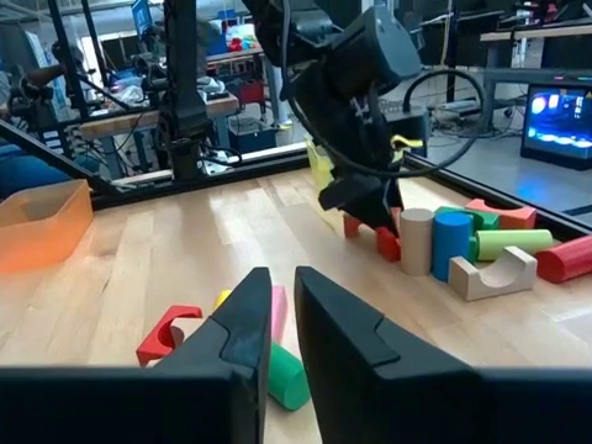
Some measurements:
Q1. How far to the left or right of where the gripper is pointing is the blue cylinder at (452, 222) in inches? Number only. Positive means right.
A1. 7.0

Q2. What is the depth value of the blue cylinder at (452, 222) in inches? Number only.
A2. 14.1

Q3. How far apart sideways are the gripper tips and the green block at (484, 220), and in what direction in inches? Number only. Count right as positive.
A3. 9.4

